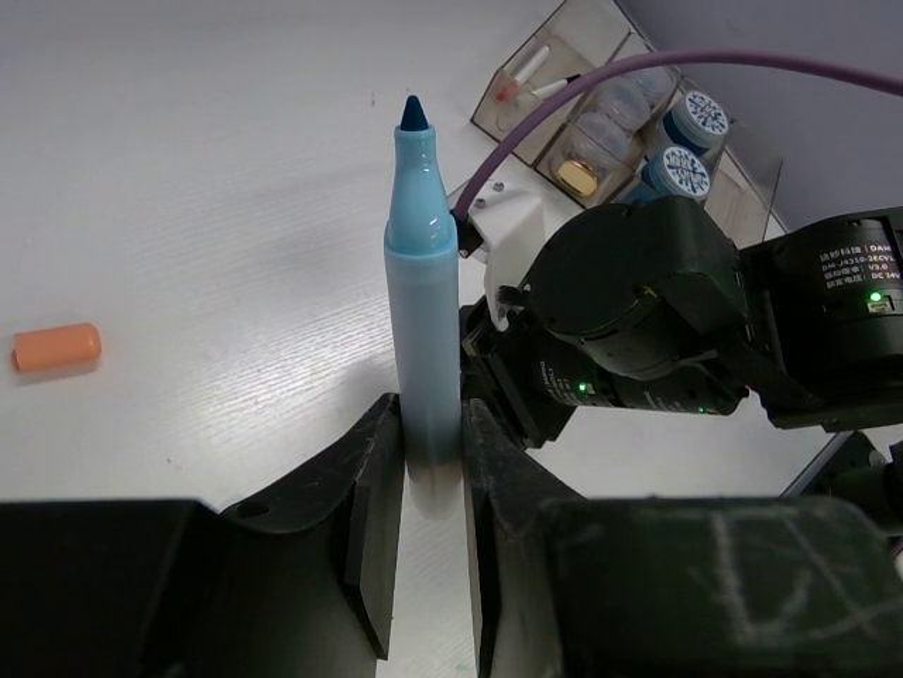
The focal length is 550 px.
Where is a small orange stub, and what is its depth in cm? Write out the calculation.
Position in the image: (58, 346)
Endpoints: (52, 327), (59, 368)
Size in pixels = √((59 − 52)² + (368 − 327)²) = 42 px
Physical size ≈ 2.4 cm
Distance from the camera = focal length × physical size ÷ size in pixels = 550 × 2.4 ÷ 42 = 31.4 cm
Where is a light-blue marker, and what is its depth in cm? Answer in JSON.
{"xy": [421, 233], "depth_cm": 10.2}
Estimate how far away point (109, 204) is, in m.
0.372
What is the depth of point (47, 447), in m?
0.306
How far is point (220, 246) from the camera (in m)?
0.393
